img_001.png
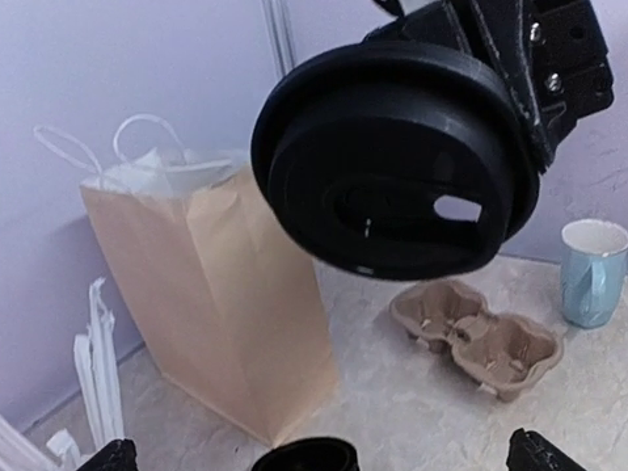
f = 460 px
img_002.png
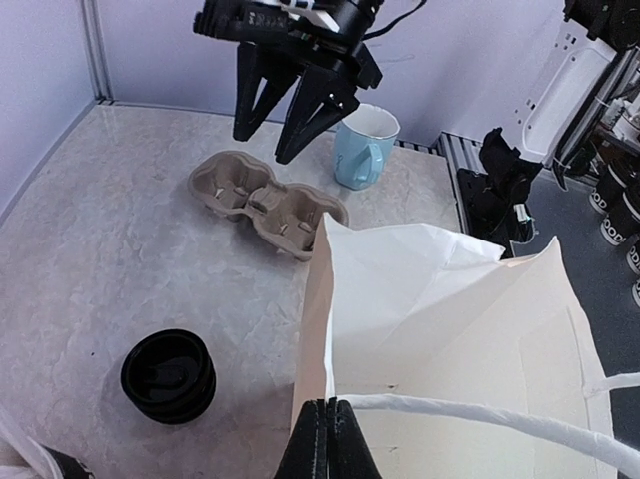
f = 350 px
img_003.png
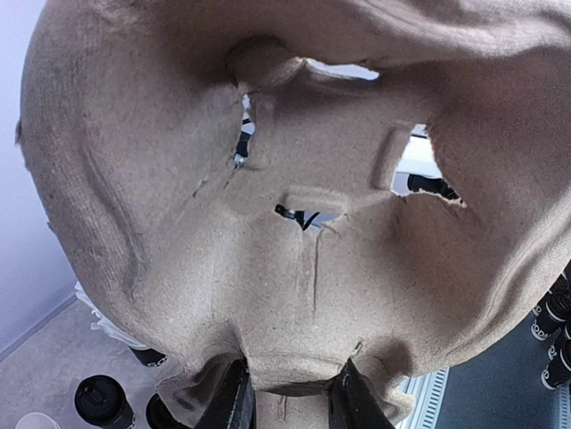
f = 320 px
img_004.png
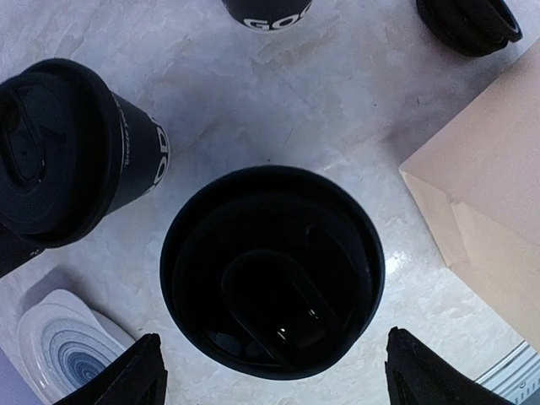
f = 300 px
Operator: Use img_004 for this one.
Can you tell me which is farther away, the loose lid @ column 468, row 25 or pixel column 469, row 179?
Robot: the loose lid @ column 468, row 25
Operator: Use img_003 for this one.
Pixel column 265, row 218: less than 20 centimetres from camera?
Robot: yes
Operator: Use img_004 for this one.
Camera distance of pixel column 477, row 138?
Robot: 14.7 centimetres
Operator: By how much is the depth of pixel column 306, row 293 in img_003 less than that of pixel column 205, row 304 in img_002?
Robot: 30.1 centimetres
